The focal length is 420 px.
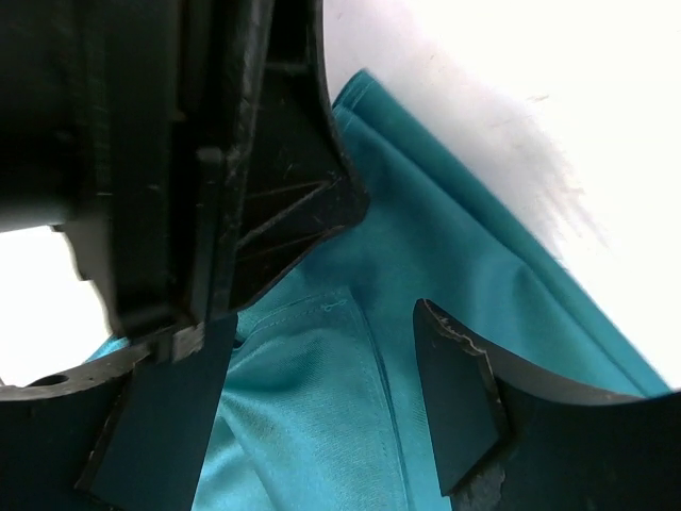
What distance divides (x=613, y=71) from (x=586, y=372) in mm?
104

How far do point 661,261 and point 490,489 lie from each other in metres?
0.110

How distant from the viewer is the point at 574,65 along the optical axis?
0.453ft

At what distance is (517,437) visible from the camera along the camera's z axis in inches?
2.50

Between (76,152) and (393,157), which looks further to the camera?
(393,157)

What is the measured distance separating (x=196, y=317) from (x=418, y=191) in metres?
0.099

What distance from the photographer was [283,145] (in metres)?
0.106

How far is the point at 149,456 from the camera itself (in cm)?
8.3

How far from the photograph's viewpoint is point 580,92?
13.9 cm

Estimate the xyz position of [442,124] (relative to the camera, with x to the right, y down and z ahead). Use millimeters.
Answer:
(38, -52, 156)

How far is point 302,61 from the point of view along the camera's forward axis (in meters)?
0.085

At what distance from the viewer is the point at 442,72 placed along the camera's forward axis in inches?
6.01

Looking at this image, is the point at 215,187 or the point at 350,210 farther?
the point at 350,210

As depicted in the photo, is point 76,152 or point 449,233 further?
point 449,233

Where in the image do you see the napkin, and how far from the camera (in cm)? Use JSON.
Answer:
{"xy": [319, 447], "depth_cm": 19.6}

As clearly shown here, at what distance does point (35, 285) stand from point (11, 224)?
0.745ft

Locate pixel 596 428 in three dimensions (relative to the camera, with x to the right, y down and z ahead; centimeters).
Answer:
(2.8, 1.8, 4.5)

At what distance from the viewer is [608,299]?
0.479 feet
